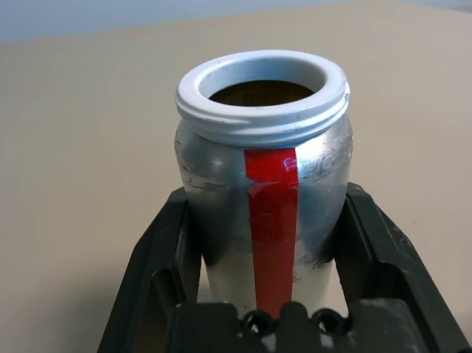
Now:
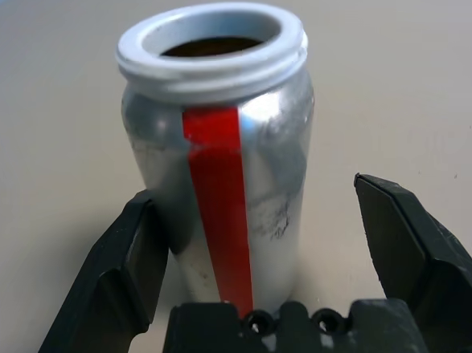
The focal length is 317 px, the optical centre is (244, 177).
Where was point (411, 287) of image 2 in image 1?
on the gripper
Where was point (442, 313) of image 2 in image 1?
on the gripper
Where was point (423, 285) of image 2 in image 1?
on the gripper
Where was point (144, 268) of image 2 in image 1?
on the gripper
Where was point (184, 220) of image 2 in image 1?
on the gripper
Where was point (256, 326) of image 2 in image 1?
on the gripper
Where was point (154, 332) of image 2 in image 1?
out of view
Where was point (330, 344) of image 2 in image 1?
on the gripper
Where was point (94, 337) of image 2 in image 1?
on the gripper
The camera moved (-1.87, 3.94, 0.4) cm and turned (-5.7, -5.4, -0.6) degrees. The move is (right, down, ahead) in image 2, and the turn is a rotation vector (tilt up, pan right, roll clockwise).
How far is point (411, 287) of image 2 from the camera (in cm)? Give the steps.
In image 1: it moves with the camera, so can't triangulate
Estimated depth ≈ 8.1 cm
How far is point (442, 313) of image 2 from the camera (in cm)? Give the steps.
In image 1: it moves with the camera, so can't triangulate
Estimated depth ≈ 7.5 cm
